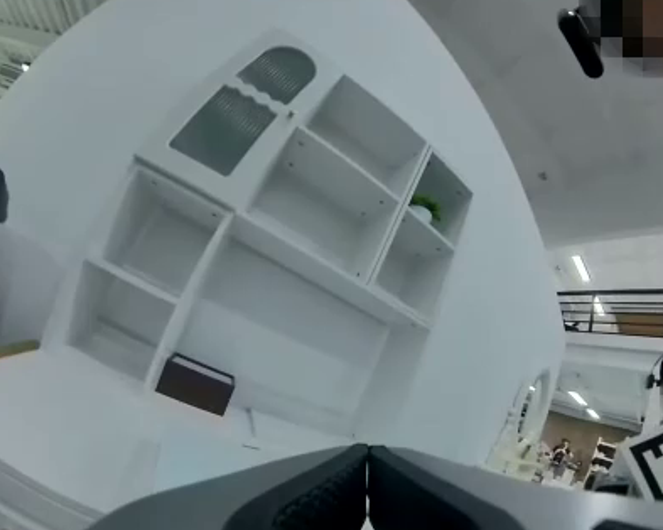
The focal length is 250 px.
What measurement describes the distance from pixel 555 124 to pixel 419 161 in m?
4.00

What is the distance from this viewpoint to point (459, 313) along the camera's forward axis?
3.754 feet

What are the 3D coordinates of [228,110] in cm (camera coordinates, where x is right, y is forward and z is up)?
(-27.4, 64.1, 41.6)

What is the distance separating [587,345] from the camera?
2390mm

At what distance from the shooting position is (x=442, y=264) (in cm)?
88.9

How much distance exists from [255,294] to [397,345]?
0.54 meters

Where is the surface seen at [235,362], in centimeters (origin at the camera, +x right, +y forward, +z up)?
(-31.8, 76.6, -30.2)

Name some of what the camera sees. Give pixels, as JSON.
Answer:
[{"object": "small plant", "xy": [420, 206]}]

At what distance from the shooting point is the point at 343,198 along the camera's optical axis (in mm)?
935

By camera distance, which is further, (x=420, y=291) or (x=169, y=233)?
(x=420, y=291)

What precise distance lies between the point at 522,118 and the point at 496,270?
3519 mm

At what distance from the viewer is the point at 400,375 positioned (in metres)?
0.78

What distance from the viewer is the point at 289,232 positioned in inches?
35.51

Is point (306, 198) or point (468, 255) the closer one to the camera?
point (306, 198)

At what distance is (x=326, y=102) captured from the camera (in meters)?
0.94

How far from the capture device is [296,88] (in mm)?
723

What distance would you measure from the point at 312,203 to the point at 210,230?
367mm

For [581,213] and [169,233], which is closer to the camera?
[169,233]
